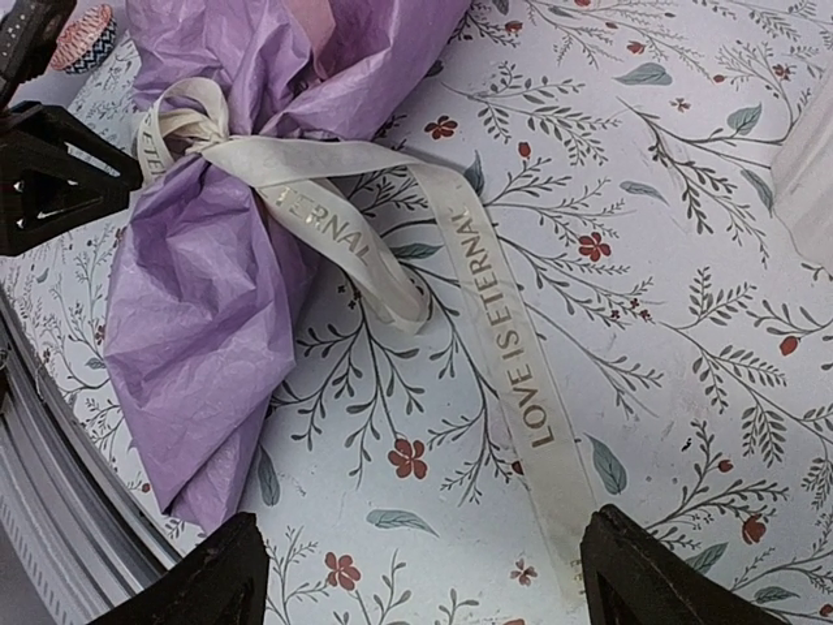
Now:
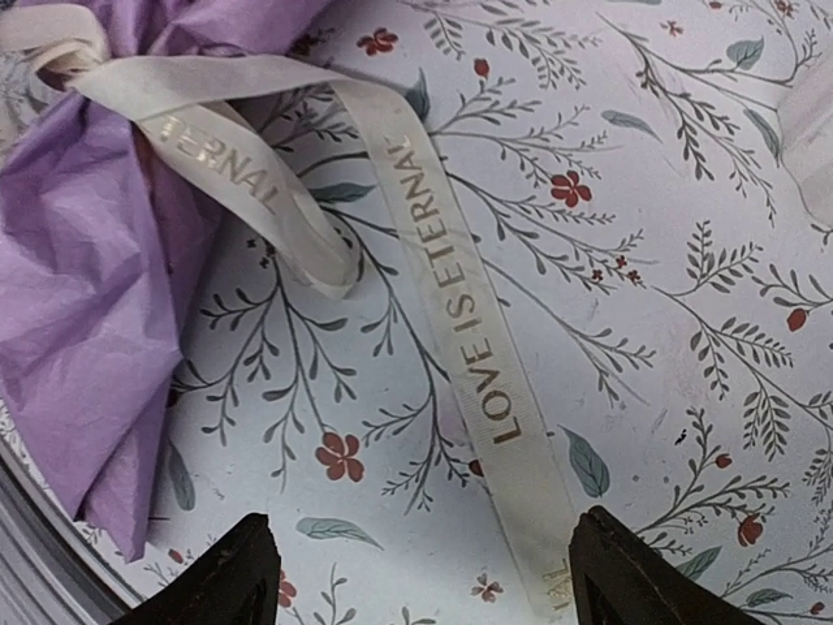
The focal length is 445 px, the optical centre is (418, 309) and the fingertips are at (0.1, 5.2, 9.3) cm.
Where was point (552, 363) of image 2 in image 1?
[579, 384]
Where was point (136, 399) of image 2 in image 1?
[252, 398]
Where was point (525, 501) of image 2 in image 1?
[557, 496]
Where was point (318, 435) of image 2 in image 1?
[391, 441]
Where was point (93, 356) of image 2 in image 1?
[220, 362]
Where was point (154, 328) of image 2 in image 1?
[275, 343]
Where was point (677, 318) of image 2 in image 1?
[681, 347]
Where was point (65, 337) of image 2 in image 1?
[188, 351]
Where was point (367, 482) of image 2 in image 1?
[429, 479]
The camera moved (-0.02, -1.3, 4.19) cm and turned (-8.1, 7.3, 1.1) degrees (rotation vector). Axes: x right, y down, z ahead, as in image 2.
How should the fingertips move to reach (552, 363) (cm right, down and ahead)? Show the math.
Match in image 1: (579, 384)
Lens distortion: small
Without the rotation = (579, 384) rotated by (8.1, -7.3, -1.1) degrees = (516, 316)
Parallax in y = 316 − 363 = -47 px
Pixels from centre = 316 − 309 = 7 px
Depth = (focal length × move down − pixels from centre × move ahead) ÷ parallax = (445 × (-1.3) − 7 × 4.19) ÷ (-47) = (-578.5 − 29.33) ÷ (-47) = -607.83 ÷ (-47) = 12.9 cm
Right of the camera = (x − centre x) × depth ÷ focal length = (552 − 418) × 12.9 ÷ 445 = 3.9 cm
Down from the camera = (y − centre y) × depth ÷ focal length = (363 − 309) × 12.9 ÷ 445 = 1.6 cm
Offset = (right, down, depth) − fingertips = (3.9, 1.6, 12.9) − (0.1, 5.2, 9.3) = (3.8, -3.6, 3.6) cm
Between the fingers? no
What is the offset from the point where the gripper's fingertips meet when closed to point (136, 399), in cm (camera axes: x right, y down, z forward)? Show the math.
Match in image 1: (252, 398)
Lens distortion: too large to triangulate
Estimated depth ≈ 11.1 cm
Right of the camera ≈ -8.3 cm
Down from the camera ≈ 2.6 cm
Offset = (right, down, depth) − fingertips = (-8.3, 2.6, 11.1) − (0.1, 5.2, 9.3) = (-8.4, -2.6, 1.8) cm
Between the fingers? no
